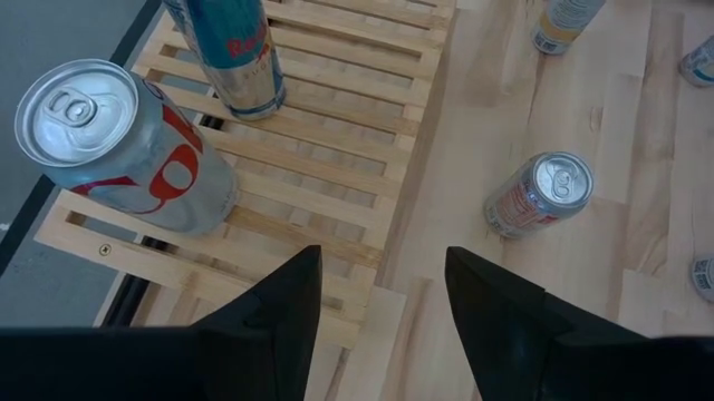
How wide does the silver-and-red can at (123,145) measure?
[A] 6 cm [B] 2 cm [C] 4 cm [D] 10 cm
[A]

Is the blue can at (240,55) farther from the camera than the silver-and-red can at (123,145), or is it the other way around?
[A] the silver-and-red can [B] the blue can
[B]

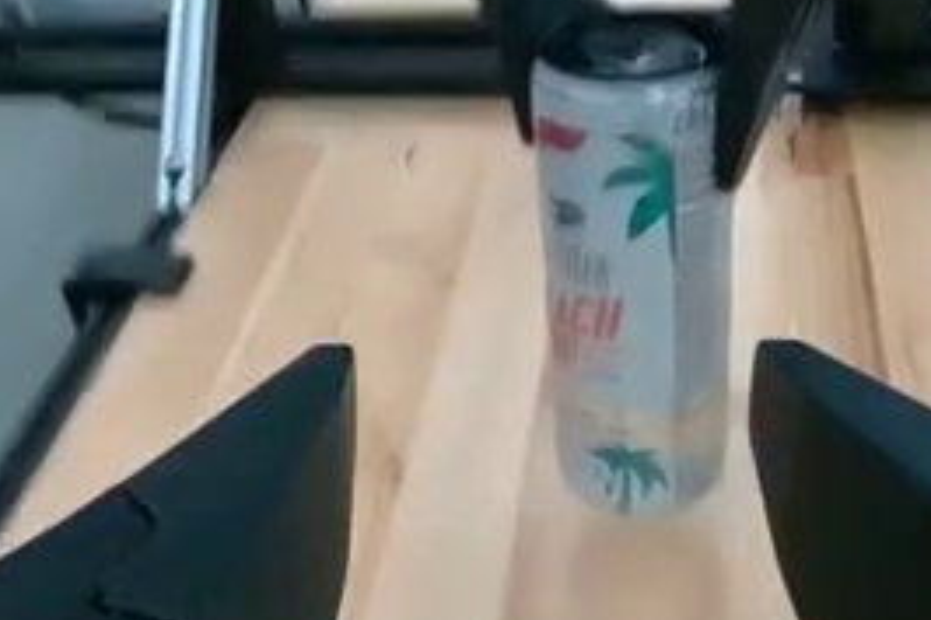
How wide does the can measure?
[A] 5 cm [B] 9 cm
[A]

